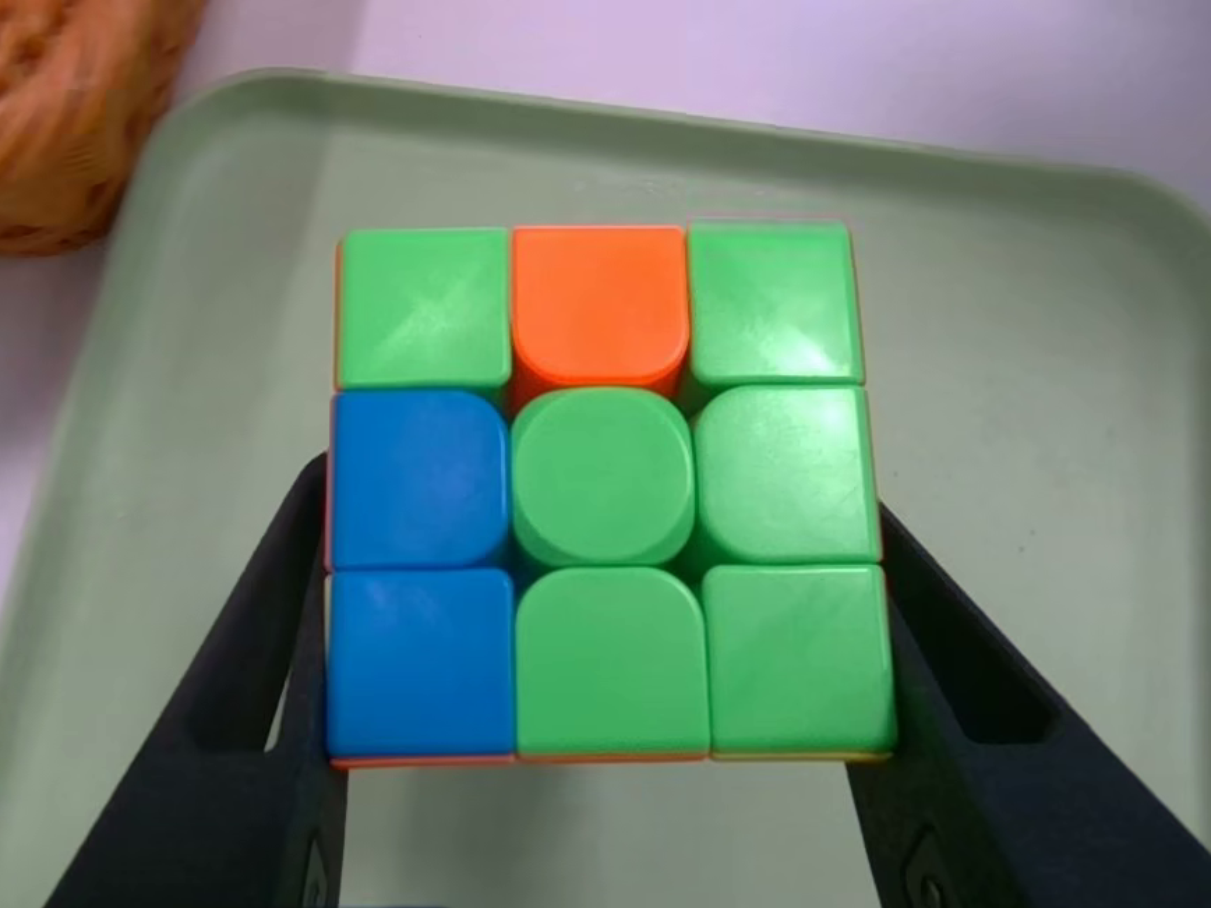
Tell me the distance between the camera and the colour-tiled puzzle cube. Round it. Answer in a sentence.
The range from the camera to the colour-tiled puzzle cube is 10 centimeters.

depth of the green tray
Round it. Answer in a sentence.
The z-distance from the camera to the green tray is 21 centimeters.

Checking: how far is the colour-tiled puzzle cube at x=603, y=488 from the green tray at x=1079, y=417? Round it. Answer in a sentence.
From the colour-tiled puzzle cube to the green tray it is 17 centimeters.

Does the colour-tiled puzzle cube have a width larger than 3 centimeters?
yep

